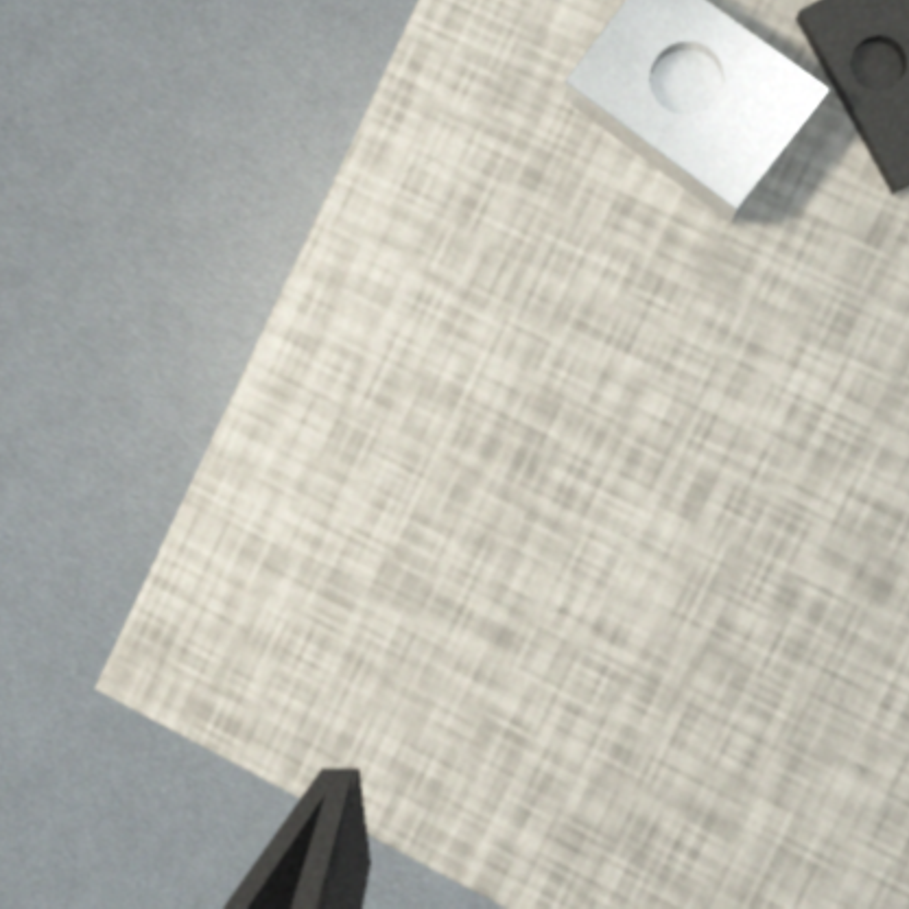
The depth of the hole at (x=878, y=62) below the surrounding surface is 0.8 centimeters.
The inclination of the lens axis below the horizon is 79°.
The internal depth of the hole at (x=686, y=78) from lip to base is 1.0 centimeters.
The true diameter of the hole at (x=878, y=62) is 2.2 centimeters.
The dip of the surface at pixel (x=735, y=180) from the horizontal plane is 0°.
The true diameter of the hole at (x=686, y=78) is 2.8 centimeters.
